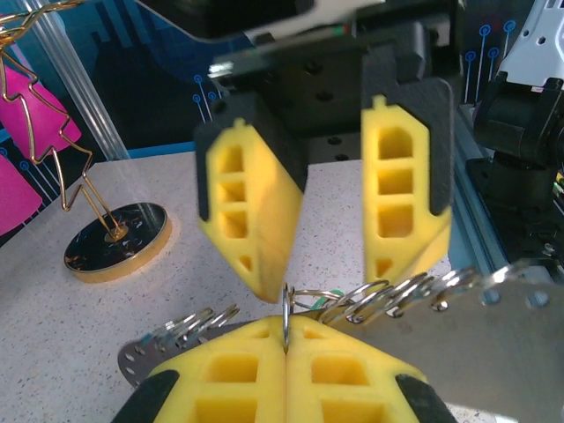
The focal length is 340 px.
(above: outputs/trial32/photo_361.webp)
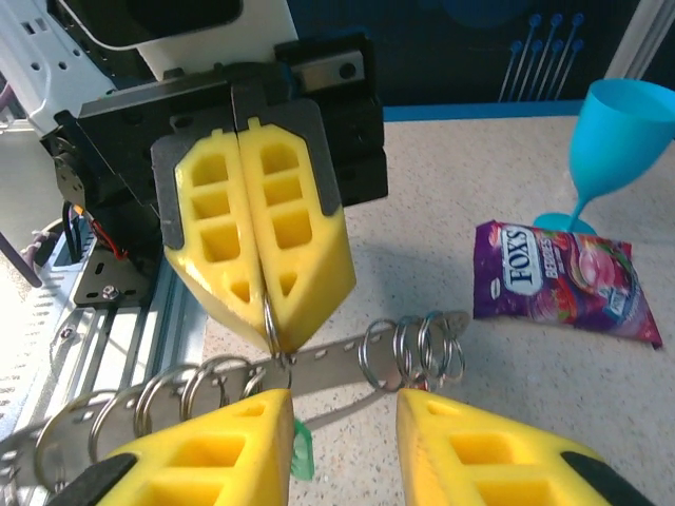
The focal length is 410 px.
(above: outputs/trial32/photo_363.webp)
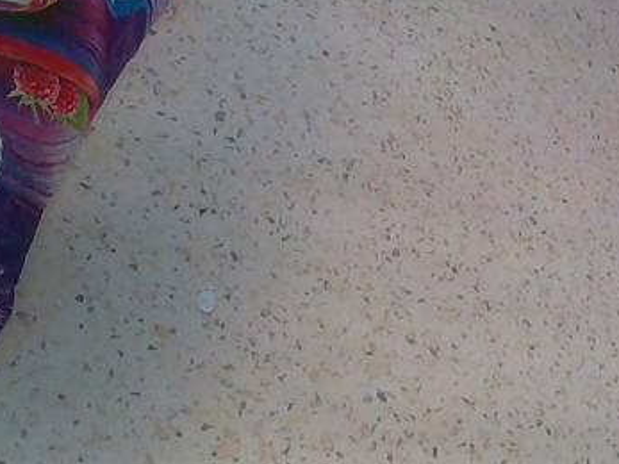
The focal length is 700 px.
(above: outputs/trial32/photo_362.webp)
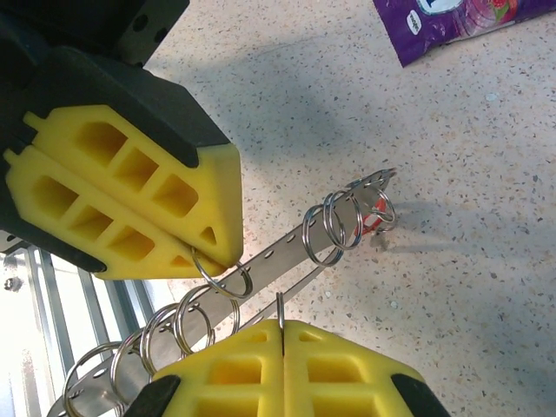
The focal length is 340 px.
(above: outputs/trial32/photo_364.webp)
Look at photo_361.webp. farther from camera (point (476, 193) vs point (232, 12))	point (476, 193)
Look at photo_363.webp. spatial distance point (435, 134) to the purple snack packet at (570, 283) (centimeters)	33.9
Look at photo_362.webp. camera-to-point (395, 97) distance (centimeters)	30.6
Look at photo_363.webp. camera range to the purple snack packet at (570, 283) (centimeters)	39.0
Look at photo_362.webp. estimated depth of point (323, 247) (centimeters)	26.1
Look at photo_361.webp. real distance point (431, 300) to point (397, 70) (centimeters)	6.8
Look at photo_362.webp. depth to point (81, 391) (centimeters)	20.2
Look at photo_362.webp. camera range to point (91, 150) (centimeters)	23.1
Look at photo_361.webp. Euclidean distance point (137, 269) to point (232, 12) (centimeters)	42.8
